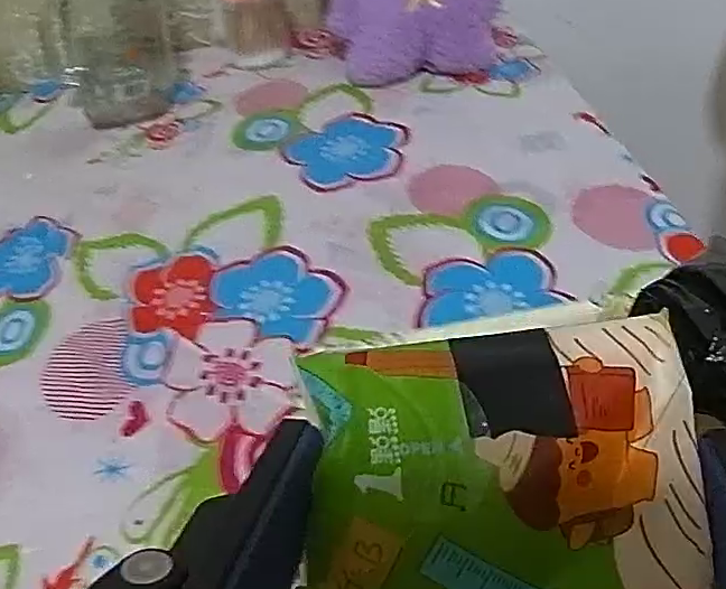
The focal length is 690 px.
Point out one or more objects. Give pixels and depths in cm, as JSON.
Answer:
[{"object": "small orange-capped jar", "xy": [258, 22], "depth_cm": 52.8}, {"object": "flowered table", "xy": [48, 280], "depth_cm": 37.5}]

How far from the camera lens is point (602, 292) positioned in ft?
1.057

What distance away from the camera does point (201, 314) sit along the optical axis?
13.40 inches

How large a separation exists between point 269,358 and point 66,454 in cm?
10.5

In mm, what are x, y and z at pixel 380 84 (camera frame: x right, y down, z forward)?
(10, -157, 504)

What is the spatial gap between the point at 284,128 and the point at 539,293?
0.233 m

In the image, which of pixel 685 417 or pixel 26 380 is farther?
pixel 26 380

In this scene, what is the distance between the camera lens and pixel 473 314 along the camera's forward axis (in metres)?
0.322

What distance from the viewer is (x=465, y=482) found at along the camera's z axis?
0.339 feet

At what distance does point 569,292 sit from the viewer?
0.325 m

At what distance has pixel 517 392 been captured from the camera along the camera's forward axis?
11.0 centimetres

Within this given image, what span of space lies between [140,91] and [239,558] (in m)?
0.469

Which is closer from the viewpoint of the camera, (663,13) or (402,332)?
(402,332)

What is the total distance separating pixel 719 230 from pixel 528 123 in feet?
1.886

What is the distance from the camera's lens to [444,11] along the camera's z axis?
48.0cm

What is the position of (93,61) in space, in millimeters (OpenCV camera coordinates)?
(-206, -165, 463)

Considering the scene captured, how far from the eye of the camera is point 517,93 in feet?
1.586
